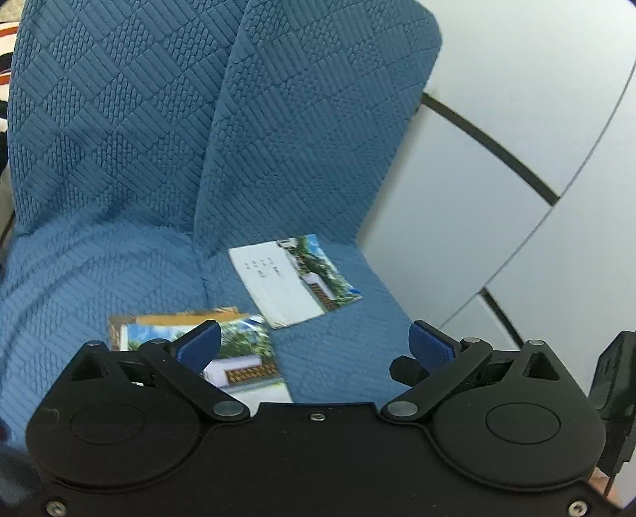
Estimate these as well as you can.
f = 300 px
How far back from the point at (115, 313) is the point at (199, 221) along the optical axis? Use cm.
11.6

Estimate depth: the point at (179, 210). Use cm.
47.6

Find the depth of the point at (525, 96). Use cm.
38.5

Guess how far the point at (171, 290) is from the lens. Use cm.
41.6

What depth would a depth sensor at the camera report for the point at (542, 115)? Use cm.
36.9

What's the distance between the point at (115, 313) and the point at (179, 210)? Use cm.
21.2

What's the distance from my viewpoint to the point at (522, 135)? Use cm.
41.2

